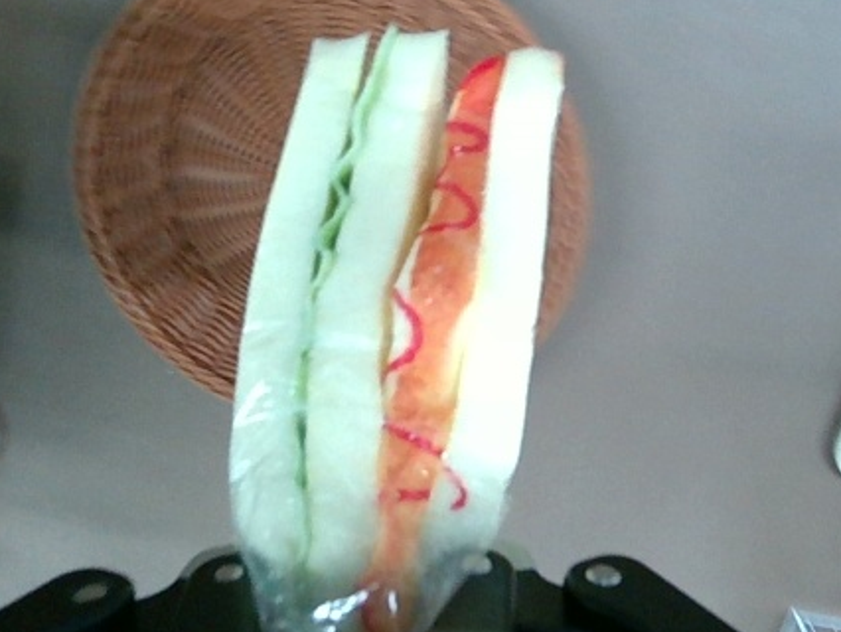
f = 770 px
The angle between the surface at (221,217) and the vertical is 88 degrees.
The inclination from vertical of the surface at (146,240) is 34 degrees.
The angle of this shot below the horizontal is 65 degrees.
